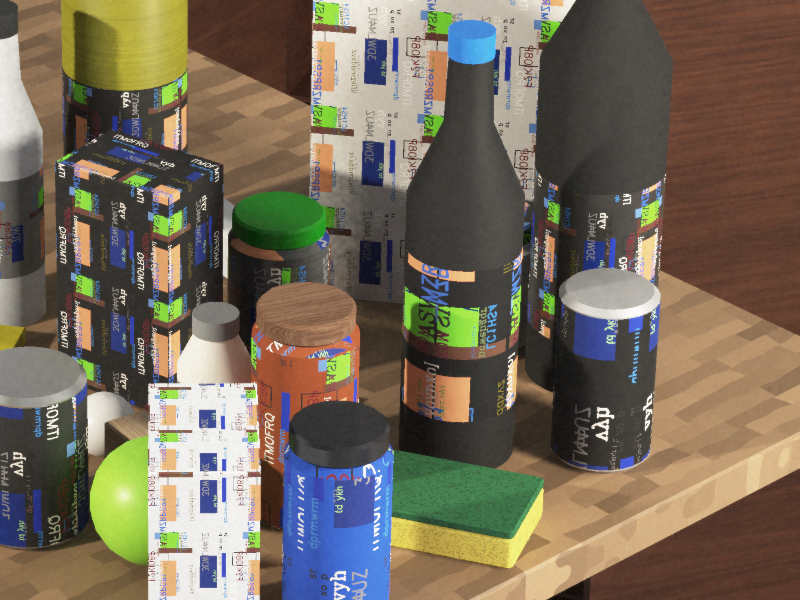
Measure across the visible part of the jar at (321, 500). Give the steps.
Actual size: about 6.5 cm
Edge pixels: (283, 499), (391, 502)
Size in the image = sqrt((391 - 283)^2 + (502 - 499)^2) = 108 px
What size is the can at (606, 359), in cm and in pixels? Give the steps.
Actual size: about 13.4 cm
Edge pixels: (600, 473), (611, 268)
Size in the image = sqrt((611 - 600)^2 + (473 - 268)^2) = 205 px
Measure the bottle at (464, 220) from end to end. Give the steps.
Actual size: about 29.5 cm
Edge pixels: (456, 460), (471, 20)
Size in the image = sqrt((471 - 456)^2 + (460 - 20)^2) = 440 px
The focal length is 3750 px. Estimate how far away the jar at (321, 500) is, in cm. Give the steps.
Depth = focal length * actual size / size in the image = 3750 * 6.5 / 108 = 225.7 cm
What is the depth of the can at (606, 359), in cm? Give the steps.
Depth = focal length * actual size / size in the image = 3750 * 13.4 / 205 = 245.1 cm
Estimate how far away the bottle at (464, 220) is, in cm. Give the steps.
Depth = focal length * actual size / size in the image = 3750 * 29.5 / 440 = 251.4 cm
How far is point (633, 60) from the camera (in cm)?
243.7
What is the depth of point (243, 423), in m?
2.183
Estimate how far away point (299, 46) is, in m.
3.628
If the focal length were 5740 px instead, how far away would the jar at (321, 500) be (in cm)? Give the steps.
Depth = focal length * actual size / size in the image = 5740 * 6.5 / 108 = 345.5 cm
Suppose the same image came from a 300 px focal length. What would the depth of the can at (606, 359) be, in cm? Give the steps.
Depth = focal length * actual size / size in the image = 300 * 13.4 / 205 = 19.6 cm
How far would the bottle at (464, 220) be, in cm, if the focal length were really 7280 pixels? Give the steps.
Depth = focal length * actual size / size in the image = 7280 * 29.5 / 440 = 488.1 cm
